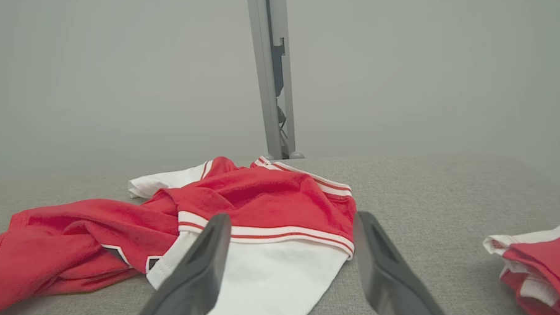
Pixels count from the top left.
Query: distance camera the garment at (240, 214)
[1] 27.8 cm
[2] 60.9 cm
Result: 1
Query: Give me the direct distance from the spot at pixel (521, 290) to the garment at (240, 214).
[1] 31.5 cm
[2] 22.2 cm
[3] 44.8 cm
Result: 2
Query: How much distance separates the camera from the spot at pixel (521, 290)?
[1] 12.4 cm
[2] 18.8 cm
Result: 2
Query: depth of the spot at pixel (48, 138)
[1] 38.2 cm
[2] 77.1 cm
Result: 2
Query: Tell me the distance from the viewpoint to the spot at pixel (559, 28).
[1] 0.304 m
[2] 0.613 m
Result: 2
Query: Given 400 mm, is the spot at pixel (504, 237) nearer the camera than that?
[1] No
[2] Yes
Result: 2
